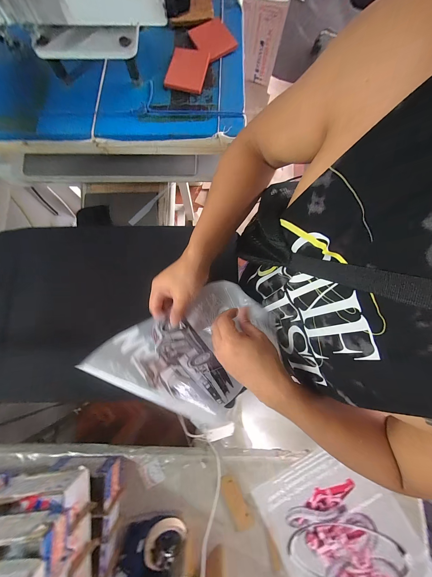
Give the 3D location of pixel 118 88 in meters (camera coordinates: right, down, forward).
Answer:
(-0.203, -0.416, 0.454)

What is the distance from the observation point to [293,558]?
540 mm

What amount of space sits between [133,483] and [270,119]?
87.4 cm

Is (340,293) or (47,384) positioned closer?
(340,293)

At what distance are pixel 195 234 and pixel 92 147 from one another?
1.143 feet

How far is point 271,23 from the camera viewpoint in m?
1.091

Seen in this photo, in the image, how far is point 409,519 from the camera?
1.730ft

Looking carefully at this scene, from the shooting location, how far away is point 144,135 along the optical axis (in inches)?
17.71

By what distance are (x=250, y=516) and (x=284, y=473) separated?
13.7 centimetres

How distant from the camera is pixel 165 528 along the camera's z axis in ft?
1.724

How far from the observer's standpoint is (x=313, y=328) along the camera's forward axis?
263 millimetres

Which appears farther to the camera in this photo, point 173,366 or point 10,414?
point 10,414

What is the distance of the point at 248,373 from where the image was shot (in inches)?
11.41

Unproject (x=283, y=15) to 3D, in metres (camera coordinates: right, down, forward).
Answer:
(0.334, -1.344, 1.076)

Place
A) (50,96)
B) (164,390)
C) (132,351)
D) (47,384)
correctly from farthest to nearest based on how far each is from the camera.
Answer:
(47,384)
(50,96)
(164,390)
(132,351)

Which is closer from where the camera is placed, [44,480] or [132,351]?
[132,351]

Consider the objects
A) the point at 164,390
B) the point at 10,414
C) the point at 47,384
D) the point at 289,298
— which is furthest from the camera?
the point at 10,414

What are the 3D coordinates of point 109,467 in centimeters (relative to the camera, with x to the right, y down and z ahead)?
(-25.6, 42.7, 52.2)

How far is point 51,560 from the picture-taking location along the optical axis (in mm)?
359

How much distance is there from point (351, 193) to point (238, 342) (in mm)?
207

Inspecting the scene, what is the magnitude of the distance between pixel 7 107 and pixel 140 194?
309 millimetres

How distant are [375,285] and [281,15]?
161.5cm

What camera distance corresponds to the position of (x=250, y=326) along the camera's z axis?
0.330 m
